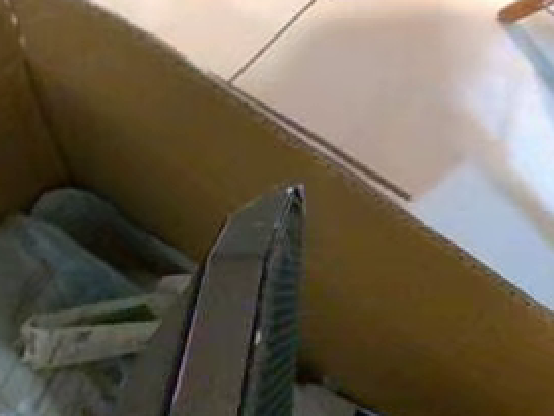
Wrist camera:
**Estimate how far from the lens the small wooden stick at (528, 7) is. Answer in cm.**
roughly 89.6 cm

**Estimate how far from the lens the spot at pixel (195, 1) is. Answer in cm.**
roughly 88.7 cm

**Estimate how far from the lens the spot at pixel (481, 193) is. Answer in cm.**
roughly 84.5 cm

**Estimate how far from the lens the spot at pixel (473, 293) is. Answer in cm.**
roughly 36.0 cm

